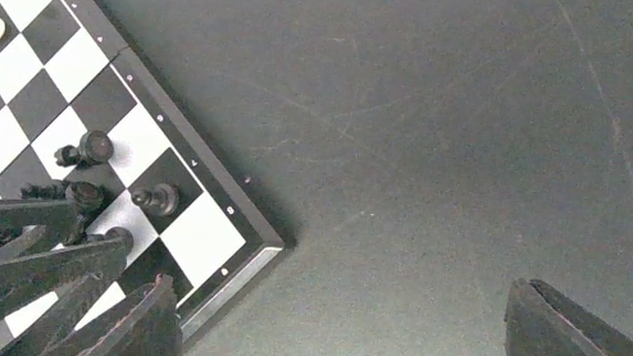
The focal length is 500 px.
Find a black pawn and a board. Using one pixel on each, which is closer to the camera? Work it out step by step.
Black pawn: pixel (158, 201), depth ≈ 23.9 cm
Board: pixel (64, 76), depth ≈ 28.0 cm
Depths: 23.9 < 28.0
Closer: black pawn
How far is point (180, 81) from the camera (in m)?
0.276
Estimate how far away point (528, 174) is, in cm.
21.6
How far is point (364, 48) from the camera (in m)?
0.250
